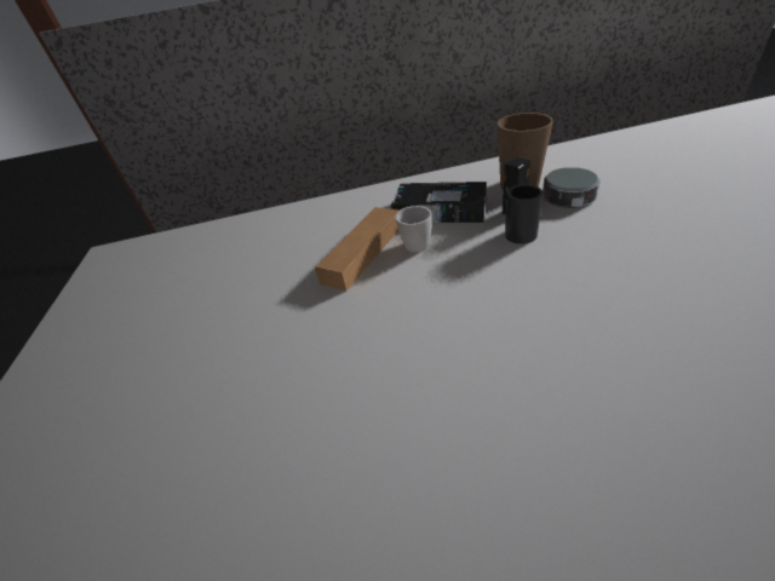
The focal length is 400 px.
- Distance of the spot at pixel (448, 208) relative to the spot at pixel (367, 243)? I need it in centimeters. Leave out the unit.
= 15.5
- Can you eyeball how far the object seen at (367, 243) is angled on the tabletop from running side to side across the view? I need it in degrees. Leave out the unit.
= 62
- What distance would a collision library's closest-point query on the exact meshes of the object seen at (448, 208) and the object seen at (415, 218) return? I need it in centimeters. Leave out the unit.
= 4.3
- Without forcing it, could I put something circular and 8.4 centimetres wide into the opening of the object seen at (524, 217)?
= no
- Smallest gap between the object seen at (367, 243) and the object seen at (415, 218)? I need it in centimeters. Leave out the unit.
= 2.3
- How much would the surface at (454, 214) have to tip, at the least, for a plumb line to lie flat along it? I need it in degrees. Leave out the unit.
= 0
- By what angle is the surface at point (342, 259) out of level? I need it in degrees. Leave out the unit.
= 0
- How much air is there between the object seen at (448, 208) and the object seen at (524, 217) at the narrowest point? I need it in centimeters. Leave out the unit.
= 4.2
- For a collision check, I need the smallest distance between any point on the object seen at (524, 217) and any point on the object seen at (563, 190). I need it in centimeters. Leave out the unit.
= 7.7
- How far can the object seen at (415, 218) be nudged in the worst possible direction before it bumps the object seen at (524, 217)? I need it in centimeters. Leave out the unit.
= 10.8
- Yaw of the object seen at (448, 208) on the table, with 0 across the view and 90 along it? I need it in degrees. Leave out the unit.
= 13
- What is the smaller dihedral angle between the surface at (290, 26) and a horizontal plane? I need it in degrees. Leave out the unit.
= 90
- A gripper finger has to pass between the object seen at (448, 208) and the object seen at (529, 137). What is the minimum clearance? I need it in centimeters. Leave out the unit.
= 3.9
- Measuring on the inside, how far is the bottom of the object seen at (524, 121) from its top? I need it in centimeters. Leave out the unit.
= 10.7
